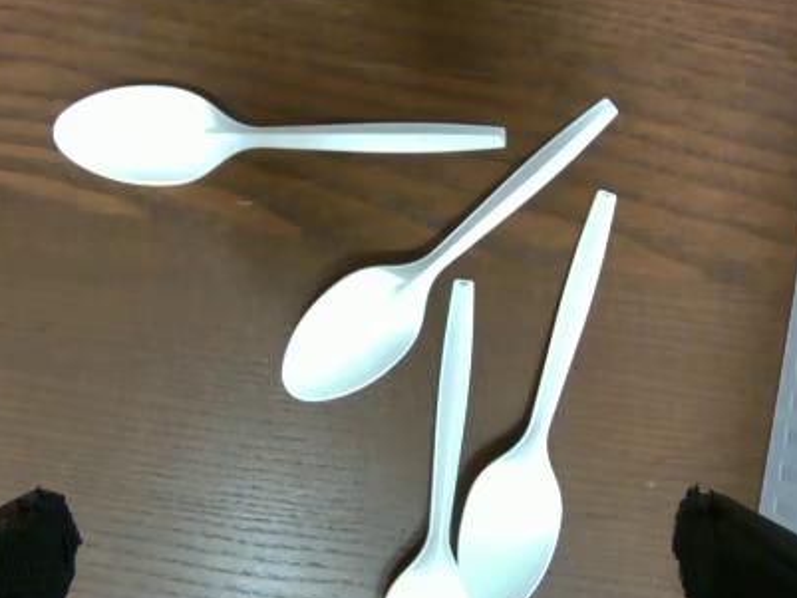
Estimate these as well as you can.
Measured at the fingertips, my distance to the adjacent spoon near 511,519 is 16.8 centimetres.
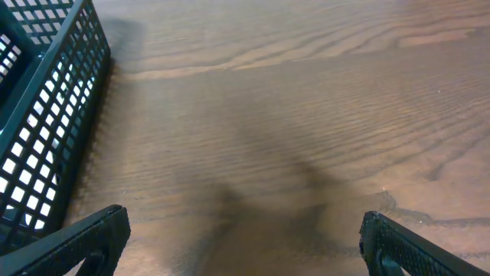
Measured at the fingertips, my distance to the dark perforated basket near 55,52 is 21.7 centimetres.
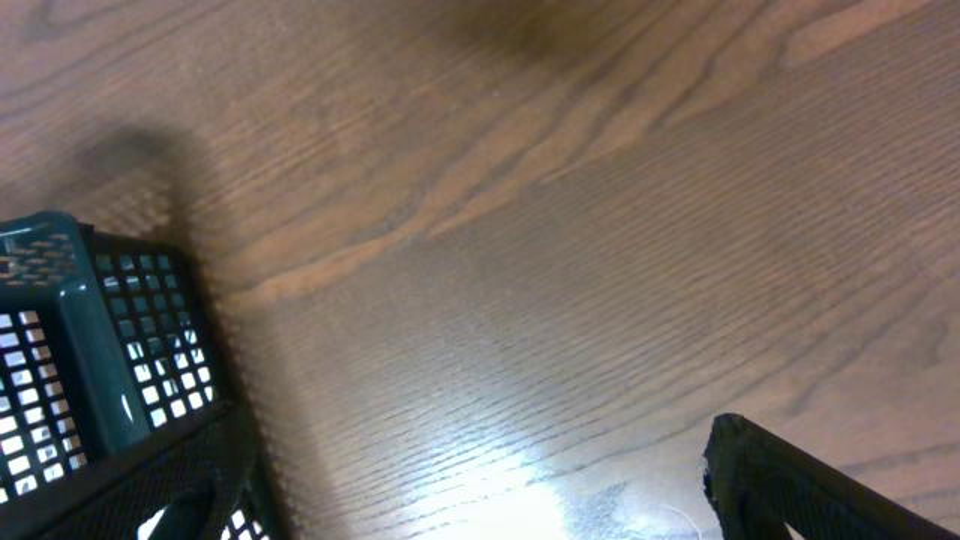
Measured at the fingertips, my distance to the dark perforated basket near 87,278 is 24.2 centimetres.
